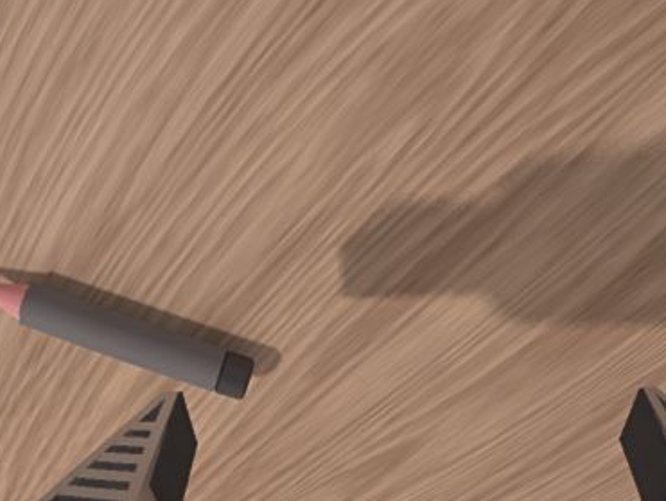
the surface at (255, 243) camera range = 167 mm
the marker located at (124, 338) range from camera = 173 mm
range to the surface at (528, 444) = 205 mm
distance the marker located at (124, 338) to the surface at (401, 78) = 110 mm
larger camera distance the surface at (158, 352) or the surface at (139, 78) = The surface at (158, 352)
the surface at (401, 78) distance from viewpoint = 140 mm
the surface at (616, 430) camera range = 199 mm
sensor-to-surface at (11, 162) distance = 157 mm
